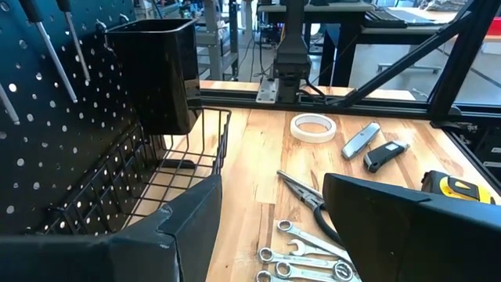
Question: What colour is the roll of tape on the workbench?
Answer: White

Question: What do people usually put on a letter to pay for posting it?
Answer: A stamp

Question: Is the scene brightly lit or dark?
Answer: Brightly lit

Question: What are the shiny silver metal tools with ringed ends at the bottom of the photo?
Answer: Wrenches

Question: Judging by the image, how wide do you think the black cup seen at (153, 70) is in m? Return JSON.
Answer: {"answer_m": 0.087}

